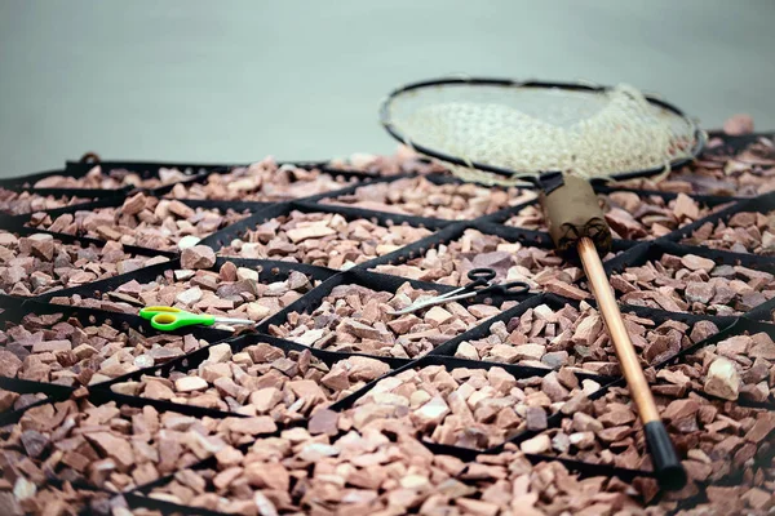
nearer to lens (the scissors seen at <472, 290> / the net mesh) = the scissors
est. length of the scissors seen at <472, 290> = 0.16 m
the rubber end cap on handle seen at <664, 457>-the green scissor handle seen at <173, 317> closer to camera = the rubber end cap on handle
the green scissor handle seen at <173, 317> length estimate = 0.09 m
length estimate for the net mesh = 0.46 m
